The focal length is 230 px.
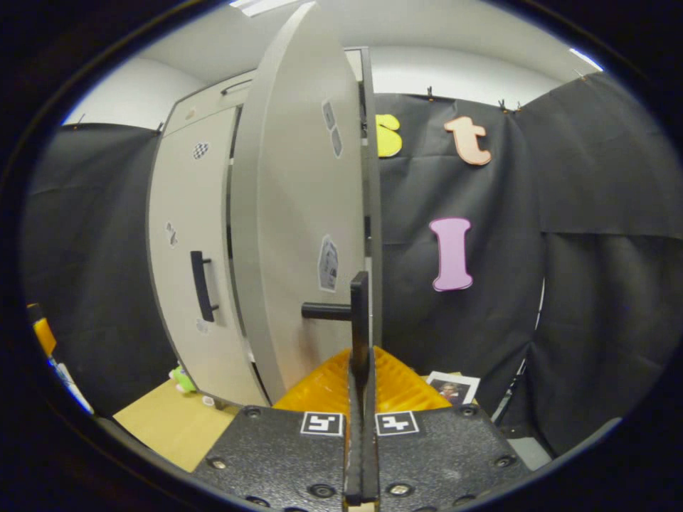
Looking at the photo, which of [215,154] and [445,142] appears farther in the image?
[445,142]

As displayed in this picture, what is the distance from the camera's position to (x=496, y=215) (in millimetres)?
739

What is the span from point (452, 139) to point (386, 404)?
1.025 meters

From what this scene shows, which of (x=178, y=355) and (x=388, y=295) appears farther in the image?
(x=388, y=295)

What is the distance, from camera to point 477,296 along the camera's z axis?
778mm

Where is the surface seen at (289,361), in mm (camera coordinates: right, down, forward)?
(-31, 69, 117)

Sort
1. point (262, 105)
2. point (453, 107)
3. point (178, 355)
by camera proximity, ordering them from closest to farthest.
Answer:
point (262, 105), point (178, 355), point (453, 107)

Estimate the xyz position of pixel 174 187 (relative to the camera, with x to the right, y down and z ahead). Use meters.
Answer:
(-0.356, -0.166, 0.367)

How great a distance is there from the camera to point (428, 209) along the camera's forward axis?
78.5 cm

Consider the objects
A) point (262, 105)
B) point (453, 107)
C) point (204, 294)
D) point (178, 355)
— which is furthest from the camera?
point (453, 107)

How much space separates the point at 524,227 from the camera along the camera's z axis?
2.314 feet

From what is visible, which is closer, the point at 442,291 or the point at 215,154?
the point at 215,154

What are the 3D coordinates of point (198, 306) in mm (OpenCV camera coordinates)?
(-294, 114, 390)

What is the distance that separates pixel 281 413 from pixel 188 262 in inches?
16.84

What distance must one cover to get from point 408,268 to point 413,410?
0.775m

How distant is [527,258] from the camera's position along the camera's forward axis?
71.0 centimetres

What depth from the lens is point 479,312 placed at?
78.0cm

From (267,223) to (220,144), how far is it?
381mm

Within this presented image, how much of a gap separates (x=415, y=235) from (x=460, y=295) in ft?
1.064

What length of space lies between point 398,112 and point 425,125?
5.44 inches

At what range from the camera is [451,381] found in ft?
1.721

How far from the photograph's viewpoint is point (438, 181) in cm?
76.8

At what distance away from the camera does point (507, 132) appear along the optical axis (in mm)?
688
